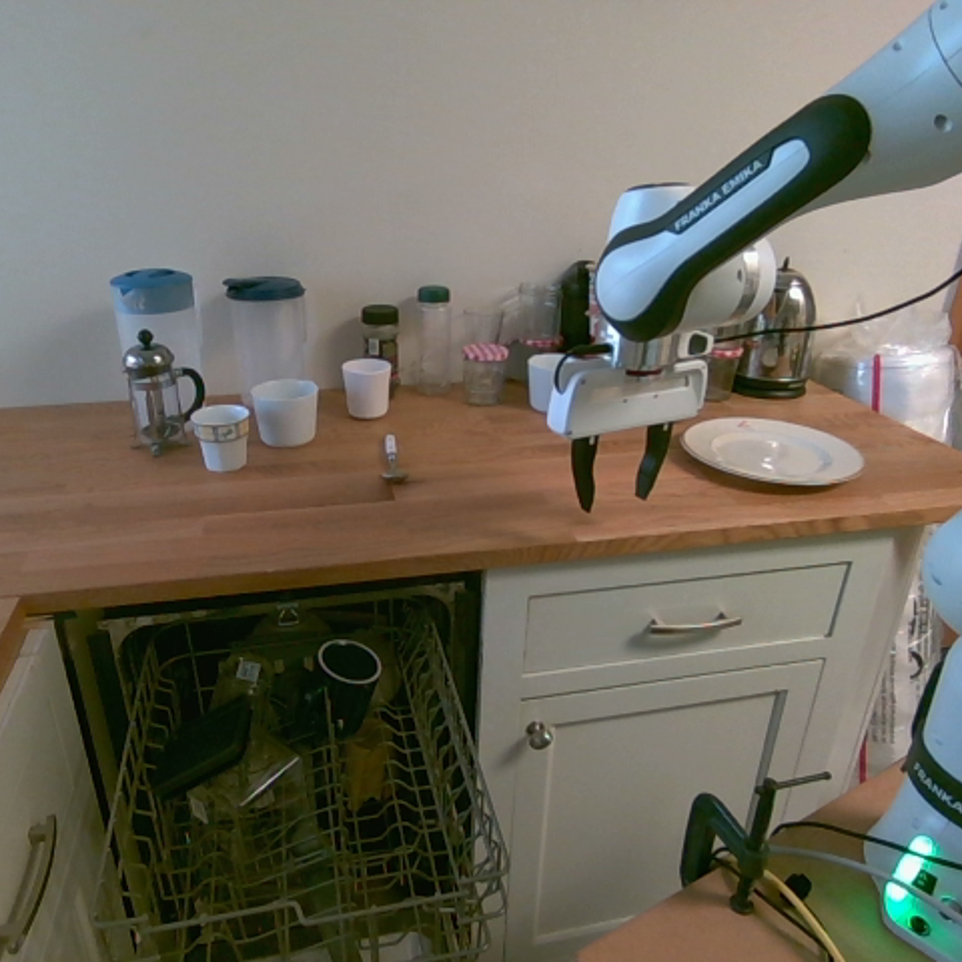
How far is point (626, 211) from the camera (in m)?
0.793
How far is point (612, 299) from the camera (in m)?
0.709
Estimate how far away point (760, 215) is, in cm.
60.4
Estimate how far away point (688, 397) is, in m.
0.909
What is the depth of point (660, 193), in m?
0.774
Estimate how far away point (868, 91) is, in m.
0.555
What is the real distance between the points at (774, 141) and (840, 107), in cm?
4.6
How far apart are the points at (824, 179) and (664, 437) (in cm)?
39.1
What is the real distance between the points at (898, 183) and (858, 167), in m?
0.039
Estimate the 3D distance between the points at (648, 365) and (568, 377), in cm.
8.4
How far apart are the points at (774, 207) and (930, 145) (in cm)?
10.1
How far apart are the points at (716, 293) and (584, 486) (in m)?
0.271
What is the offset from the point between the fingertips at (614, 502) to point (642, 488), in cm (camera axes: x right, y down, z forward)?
3.7, -1.6, 1.3
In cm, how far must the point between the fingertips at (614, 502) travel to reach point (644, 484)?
4.4
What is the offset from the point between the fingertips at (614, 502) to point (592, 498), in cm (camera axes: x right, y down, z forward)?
-3.4, -0.5, -3.5
